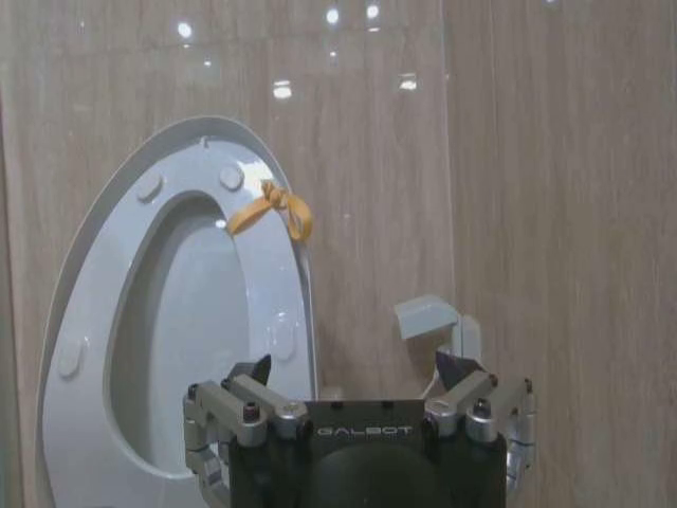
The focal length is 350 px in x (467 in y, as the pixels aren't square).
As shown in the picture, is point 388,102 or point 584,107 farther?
point 388,102

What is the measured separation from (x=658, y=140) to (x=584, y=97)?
0.316 feet

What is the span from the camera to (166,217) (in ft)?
1.684

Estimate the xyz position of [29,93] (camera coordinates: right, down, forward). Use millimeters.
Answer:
(-727, -287, 806)

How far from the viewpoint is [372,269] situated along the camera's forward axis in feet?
2.603

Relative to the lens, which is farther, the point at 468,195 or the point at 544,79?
the point at 468,195

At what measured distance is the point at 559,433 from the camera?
422 millimetres

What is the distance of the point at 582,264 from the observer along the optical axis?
371mm

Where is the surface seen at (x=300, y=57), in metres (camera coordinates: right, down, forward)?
(-0.090, -0.342, 0.787)

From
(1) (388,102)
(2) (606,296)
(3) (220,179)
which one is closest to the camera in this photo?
(2) (606,296)

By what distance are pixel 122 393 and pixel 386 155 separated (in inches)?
23.72

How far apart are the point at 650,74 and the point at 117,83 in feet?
3.106

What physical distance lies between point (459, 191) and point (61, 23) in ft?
3.131

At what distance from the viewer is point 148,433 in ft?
1.618

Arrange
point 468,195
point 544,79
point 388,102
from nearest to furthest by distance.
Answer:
point 544,79
point 468,195
point 388,102

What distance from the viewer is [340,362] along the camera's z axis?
79.8cm

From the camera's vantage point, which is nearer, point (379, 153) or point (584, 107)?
point (584, 107)

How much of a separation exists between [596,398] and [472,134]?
1.341ft

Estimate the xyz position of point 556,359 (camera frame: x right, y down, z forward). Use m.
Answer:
(0.267, 0.094, 0.422)

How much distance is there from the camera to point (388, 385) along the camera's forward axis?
797 mm

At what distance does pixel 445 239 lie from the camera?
2.591 feet

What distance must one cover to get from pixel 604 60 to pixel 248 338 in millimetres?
485

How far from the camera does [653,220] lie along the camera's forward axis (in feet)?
0.941
